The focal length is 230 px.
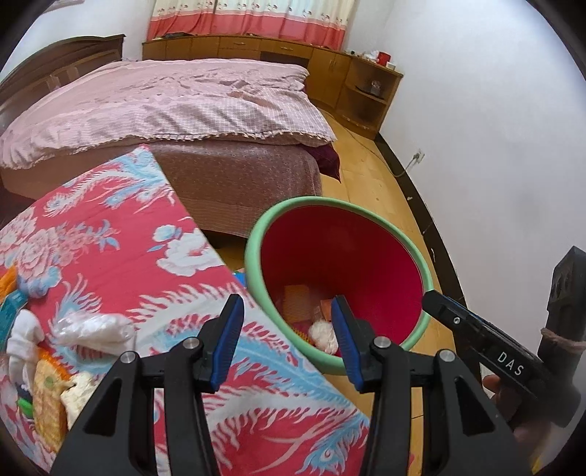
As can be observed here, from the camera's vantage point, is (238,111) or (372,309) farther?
(238,111)

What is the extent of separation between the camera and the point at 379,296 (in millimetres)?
368

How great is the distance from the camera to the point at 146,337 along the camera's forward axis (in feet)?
0.472

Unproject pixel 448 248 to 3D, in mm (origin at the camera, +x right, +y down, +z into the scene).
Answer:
(856, 31, 999)

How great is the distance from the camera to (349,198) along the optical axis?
1.280 metres

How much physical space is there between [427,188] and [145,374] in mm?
1554

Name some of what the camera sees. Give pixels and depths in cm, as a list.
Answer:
- bin (332, 205): 33.2 cm
- paper wad (324, 333): 39.7 cm
- cloth-covered table (110, 264): 17.3 cm

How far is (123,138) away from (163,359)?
2.322ft

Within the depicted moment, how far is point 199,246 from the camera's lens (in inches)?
8.31

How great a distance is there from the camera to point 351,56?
170.6 cm

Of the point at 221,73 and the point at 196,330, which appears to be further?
the point at 221,73

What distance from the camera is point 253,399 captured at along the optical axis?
0.135 m

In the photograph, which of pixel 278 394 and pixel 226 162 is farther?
pixel 226 162

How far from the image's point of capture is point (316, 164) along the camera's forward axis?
640mm

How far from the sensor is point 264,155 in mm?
563

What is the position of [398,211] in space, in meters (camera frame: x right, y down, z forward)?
(0.699, -0.202, 1.327)

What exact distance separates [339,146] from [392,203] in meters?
0.710

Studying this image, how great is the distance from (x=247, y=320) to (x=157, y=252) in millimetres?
113
